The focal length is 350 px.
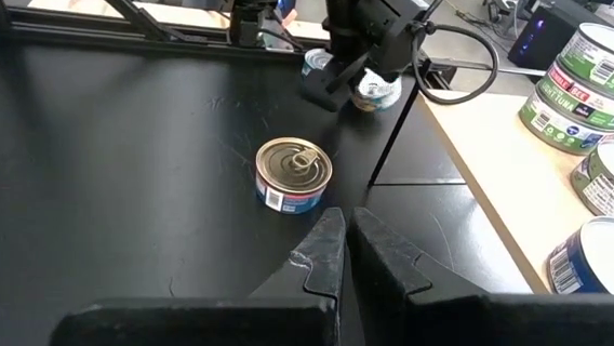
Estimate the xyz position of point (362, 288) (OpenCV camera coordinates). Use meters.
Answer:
(0.014, 0.028, 0.087)

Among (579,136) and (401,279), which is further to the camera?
(579,136)

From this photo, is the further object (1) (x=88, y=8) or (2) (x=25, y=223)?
(1) (x=88, y=8)

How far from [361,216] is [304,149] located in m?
0.32

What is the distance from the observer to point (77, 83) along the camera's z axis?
19.04 inches

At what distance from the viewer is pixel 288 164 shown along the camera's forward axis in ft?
1.30

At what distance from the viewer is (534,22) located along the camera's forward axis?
9.328 ft

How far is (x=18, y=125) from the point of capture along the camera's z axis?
0.41m

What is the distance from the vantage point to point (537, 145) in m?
0.33

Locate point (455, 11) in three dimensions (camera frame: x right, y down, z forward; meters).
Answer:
(1.520, -1.650, 3.480)

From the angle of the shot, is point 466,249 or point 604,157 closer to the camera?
point 604,157

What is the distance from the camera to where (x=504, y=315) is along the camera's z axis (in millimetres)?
34

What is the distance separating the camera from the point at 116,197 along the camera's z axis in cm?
37.4

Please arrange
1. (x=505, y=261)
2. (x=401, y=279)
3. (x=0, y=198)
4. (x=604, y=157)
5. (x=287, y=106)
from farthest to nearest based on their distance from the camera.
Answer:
(x=287, y=106) → (x=505, y=261) → (x=0, y=198) → (x=604, y=157) → (x=401, y=279)

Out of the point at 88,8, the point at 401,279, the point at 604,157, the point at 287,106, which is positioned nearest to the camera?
the point at 401,279

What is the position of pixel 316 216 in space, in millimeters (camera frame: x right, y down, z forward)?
(11, 50, 405)

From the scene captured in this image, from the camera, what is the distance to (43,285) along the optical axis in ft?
0.99

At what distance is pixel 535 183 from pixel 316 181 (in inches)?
8.14

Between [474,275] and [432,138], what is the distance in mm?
239

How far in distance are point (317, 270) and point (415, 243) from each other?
368 millimetres

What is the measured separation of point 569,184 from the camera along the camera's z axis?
293 mm

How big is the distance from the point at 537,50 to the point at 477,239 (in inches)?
124.88

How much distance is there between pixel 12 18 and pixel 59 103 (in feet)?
0.71
